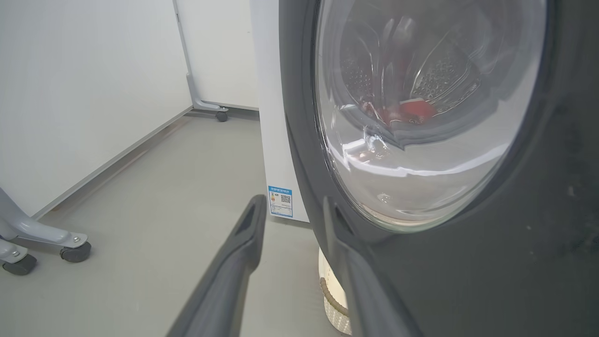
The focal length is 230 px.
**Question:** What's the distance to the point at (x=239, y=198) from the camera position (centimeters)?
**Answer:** 64.9 cm from the camera.

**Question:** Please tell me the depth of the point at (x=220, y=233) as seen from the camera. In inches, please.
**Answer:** Maybe 21.6 in.

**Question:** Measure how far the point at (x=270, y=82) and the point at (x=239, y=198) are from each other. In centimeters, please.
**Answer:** Looks like 35.7 cm.

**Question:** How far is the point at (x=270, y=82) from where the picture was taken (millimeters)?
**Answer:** The point at (x=270, y=82) sits about 399 mm away.

